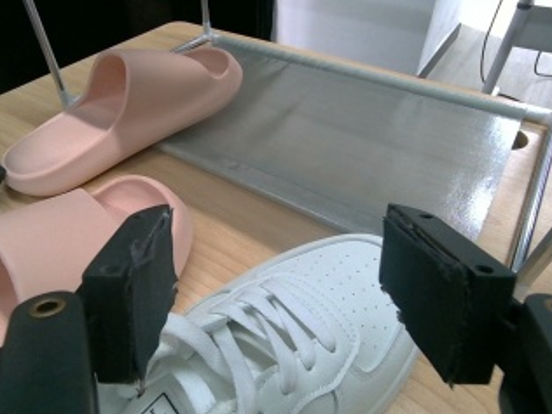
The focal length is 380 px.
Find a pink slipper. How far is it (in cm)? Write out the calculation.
Location: (158, 91)
Edge pixels: (93, 67), (137, 151)
Span in the image = √((137 - 93)² + (151 - 67)²) = 95 px
True span ≈ 9.4 cm
Distance from the camera = focal length · true span / span in the image = 380 · 9.4 / 95 = 37.6 cm
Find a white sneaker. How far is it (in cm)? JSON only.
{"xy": [290, 346], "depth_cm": 15.9}
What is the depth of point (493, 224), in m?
0.30
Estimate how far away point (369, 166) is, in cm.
35.6
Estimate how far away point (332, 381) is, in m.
0.15
